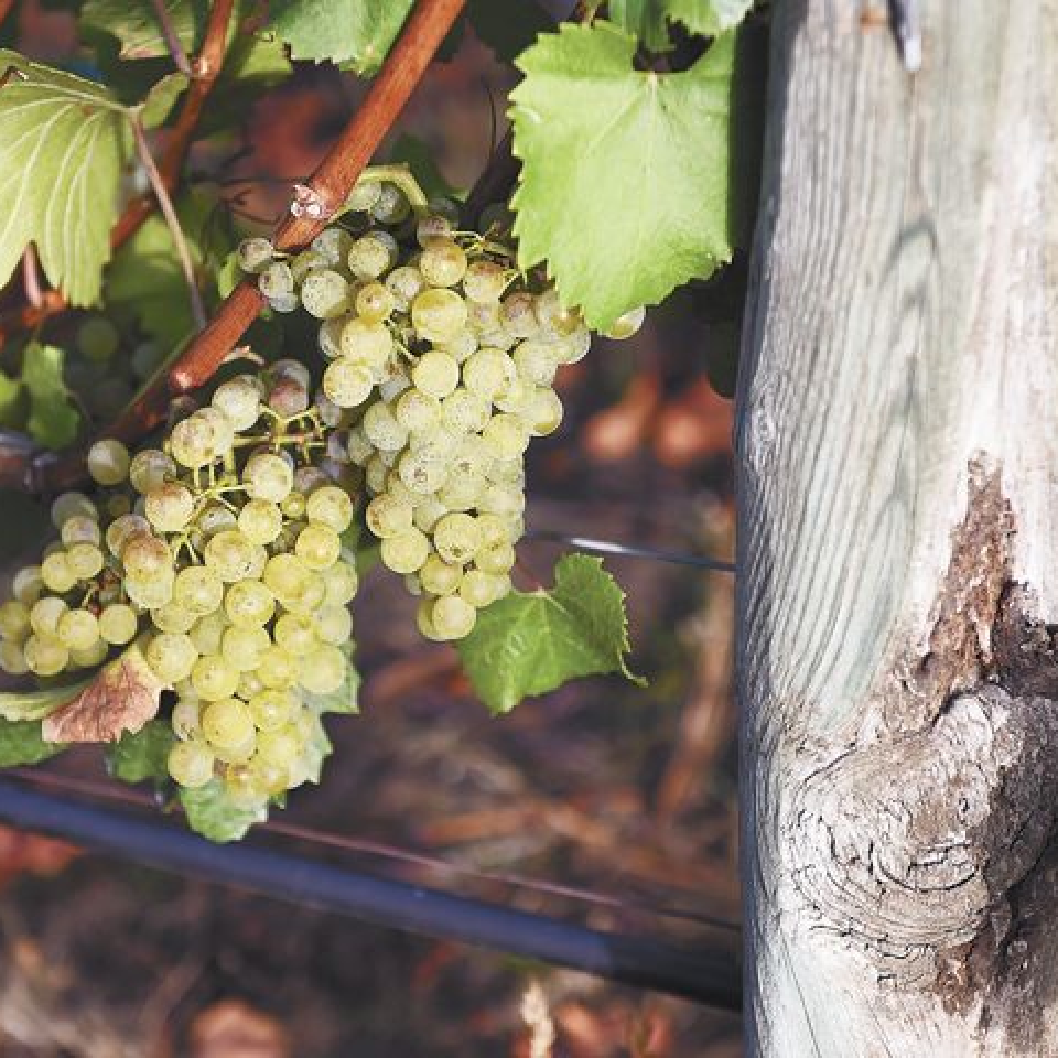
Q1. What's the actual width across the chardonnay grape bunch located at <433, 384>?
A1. Probably around 0.100 m.

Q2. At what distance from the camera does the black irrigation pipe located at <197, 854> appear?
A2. That's 1.096 m.

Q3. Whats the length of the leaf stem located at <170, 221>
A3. Looks like 0.082 m.

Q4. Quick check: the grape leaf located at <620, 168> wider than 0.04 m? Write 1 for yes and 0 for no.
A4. 1

